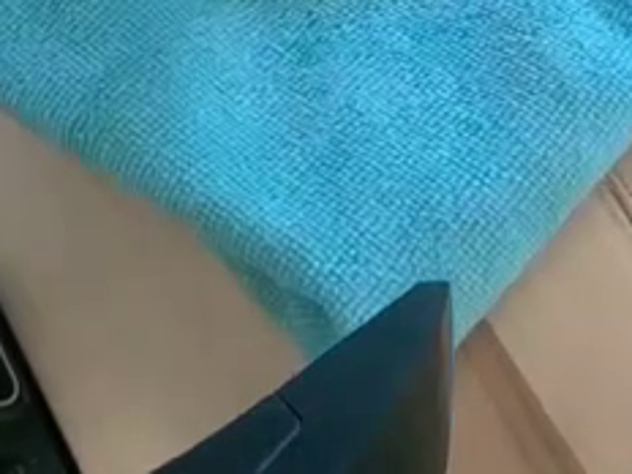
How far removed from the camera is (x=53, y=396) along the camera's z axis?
21.8 cm

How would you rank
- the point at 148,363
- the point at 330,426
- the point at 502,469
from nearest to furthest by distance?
the point at 330,426 → the point at 502,469 → the point at 148,363

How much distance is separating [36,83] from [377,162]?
0.08m

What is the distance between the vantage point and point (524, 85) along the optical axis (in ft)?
0.63

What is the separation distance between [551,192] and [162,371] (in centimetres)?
9.6

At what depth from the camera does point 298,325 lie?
0.650 ft

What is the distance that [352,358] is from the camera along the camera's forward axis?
0.08 meters

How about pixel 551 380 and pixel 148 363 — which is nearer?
pixel 551 380

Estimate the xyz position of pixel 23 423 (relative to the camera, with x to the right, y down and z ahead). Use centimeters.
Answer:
(-6.2, 4.0, 21.4)

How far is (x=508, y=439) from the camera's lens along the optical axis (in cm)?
18.9

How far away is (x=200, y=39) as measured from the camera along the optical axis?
0.689 ft

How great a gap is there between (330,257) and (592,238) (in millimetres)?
58

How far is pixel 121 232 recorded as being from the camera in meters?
0.22

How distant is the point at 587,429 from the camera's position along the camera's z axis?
0.607 feet

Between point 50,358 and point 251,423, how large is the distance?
15.7 cm

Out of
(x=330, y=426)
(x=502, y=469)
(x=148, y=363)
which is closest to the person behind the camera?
(x=330, y=426)

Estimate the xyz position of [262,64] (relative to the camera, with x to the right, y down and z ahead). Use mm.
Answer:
(-11, -40, 208)

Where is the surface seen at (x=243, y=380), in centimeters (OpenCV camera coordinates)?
(-1.5, 3.1, 20.7)

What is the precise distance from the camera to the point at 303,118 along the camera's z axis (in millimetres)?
202

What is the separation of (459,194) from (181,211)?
0.06 m

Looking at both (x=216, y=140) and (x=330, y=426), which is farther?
(x=216, y=140)
